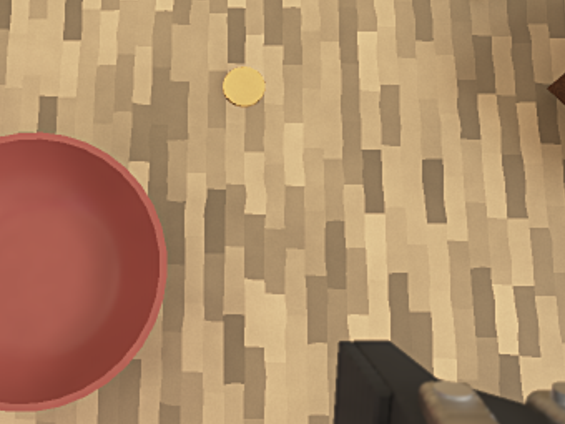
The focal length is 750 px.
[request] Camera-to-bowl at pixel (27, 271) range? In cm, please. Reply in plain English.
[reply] The estimated depth of the bowl at pixel (27, 271) from the camera is 32.0 cm.
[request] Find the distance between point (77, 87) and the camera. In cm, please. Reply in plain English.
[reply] In camera coordinates, point (77, 87) has a depth of 34.7 cm.
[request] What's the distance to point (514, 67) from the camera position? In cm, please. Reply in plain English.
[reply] The scene depth at point (514, 67) is 37.5 cm.
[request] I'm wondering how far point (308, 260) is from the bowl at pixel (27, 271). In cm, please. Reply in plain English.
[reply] The bowl at pixel (27, 271) and point (308, 260) sit about 12.5 cm from each other.
